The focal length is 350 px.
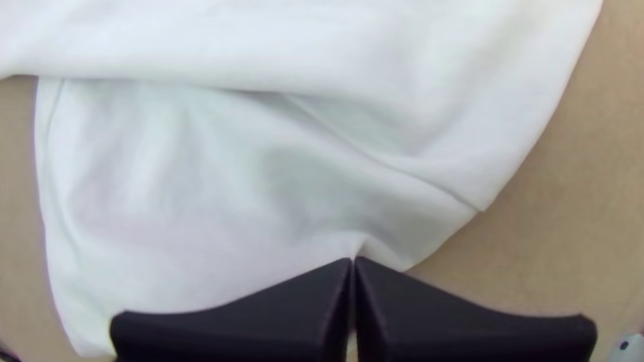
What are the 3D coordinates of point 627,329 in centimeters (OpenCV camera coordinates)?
(21.6, 11.1, 15.8)

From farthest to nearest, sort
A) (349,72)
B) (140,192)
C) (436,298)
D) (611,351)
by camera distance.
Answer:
(611,351)
(140,192)
(349,72)
(436,298)

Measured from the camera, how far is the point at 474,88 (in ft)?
0.39

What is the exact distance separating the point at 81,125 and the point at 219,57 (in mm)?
78

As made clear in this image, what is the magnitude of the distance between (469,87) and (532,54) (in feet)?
0.12

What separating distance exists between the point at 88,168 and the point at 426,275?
0.16 metres

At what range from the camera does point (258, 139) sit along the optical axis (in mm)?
127

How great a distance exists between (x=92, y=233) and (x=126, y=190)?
1.24 inches

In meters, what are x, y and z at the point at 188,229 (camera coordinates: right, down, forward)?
(-0.057, 0.020, 0.139)

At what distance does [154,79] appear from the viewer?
0.12m

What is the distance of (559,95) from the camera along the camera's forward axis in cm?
11.8

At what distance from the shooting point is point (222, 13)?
11.8cm

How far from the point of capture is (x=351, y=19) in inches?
4.57

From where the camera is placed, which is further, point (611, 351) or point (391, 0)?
point (611, 351)

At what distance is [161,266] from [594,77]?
0.735 feet

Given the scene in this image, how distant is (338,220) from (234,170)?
0.04 meters

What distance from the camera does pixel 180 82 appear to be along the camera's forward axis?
0.12 m

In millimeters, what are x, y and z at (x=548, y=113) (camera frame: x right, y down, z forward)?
(93, -28, 119)

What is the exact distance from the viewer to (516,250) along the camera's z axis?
0.476 ft

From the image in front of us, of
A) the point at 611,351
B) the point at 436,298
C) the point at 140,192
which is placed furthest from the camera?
the point at 611,351

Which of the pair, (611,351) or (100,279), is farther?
(611,351)

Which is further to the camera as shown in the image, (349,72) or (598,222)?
(598,222)

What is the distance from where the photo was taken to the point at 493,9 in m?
0.11
